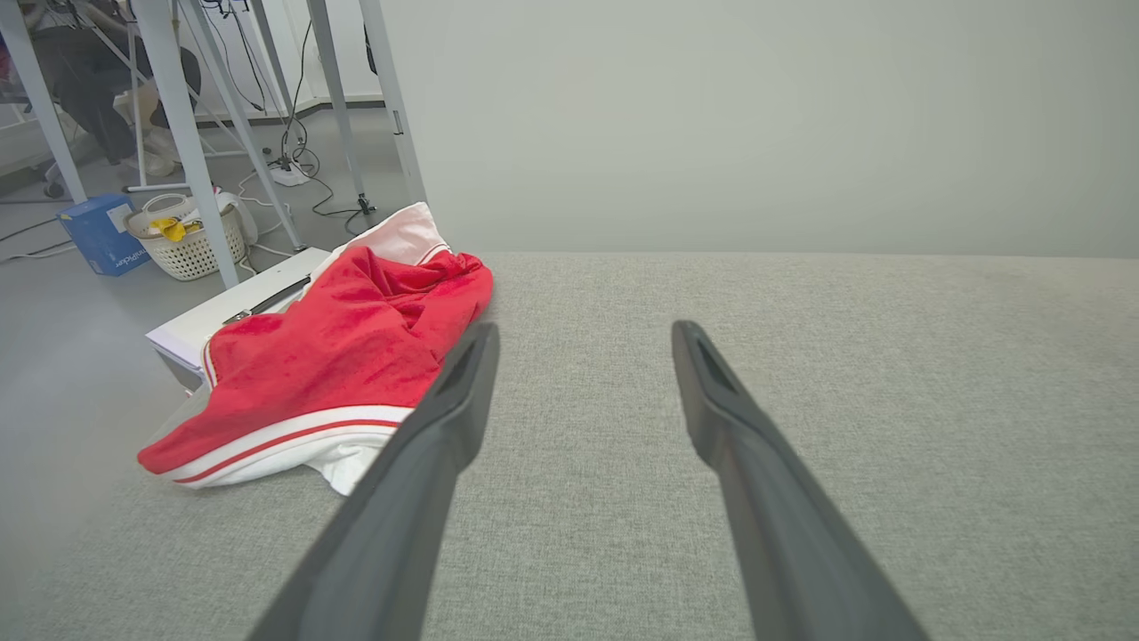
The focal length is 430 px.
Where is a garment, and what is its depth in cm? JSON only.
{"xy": [322, 370], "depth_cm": 23.6}
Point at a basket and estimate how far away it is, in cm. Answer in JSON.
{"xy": [183, 256], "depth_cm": 99.1}
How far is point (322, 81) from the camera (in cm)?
220.1
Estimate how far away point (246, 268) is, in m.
1.071
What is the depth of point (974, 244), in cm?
56.8
